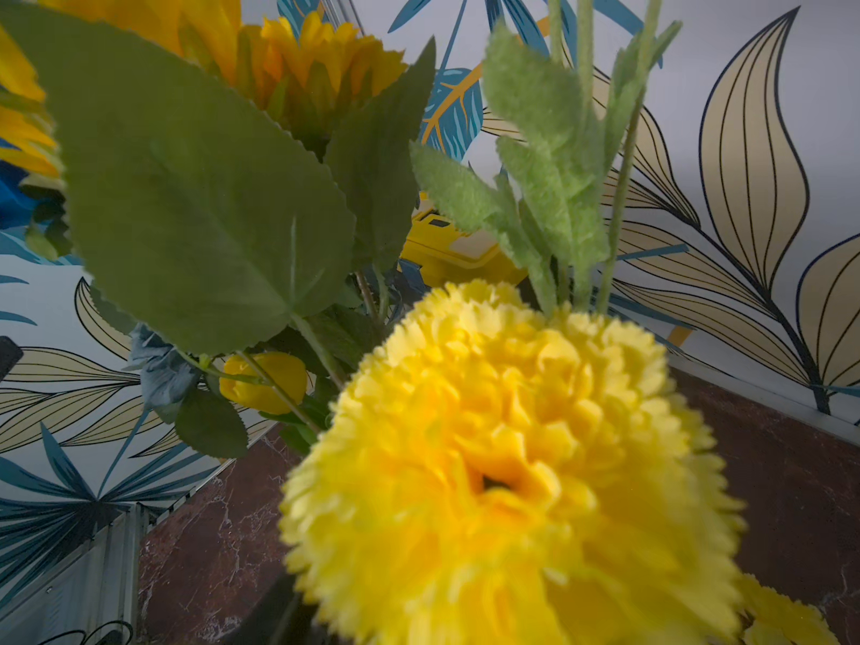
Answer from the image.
What distance lies between the leafy green stem at pixel (284,397) and the tips of the gripper?
Close to 139 mm.
Give me the side offset to the sunflower at pixel (567,552), measured from the fingertips.
My estimate is 15 mm to the right.
